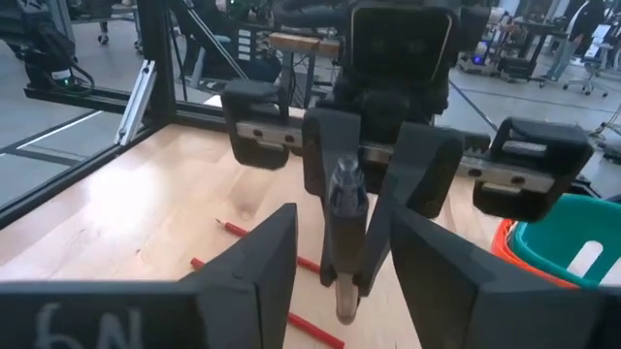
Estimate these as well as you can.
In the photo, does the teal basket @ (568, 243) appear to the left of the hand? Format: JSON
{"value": false}
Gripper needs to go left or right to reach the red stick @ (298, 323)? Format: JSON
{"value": "left"}
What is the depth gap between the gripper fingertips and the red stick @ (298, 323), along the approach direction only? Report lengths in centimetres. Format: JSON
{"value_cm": 10.6}
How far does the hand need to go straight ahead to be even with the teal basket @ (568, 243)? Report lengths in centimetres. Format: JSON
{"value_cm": 17.3}
